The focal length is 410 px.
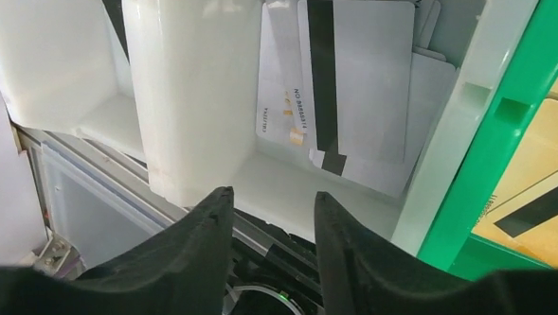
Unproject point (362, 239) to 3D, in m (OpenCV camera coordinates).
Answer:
(0.020, 0.019, 0.097)

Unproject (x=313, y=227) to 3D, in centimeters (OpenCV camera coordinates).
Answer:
(1.9, 3.9, 22.9)

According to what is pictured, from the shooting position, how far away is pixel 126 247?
46.2cm

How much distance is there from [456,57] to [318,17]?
0.211 feet

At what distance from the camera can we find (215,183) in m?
0.232

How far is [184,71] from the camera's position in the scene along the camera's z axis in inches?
6.65

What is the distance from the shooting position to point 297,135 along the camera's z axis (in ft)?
0.792

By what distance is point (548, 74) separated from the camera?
9.6cm

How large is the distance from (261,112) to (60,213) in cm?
38.0

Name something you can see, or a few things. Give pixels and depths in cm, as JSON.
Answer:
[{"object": "green bin", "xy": [547, 34], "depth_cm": 9.2}, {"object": "white tray", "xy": [196, 61], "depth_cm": 17.4}]

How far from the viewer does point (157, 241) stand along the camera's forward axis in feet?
0.311

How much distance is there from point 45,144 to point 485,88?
0.433m

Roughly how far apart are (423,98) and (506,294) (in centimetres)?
17.1

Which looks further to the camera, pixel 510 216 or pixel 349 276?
pixel 510 216

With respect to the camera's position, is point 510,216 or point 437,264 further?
point 510,216

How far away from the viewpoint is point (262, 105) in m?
0.240

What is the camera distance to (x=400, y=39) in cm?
18.1

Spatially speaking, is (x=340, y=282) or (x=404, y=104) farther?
(x=404, y=104)
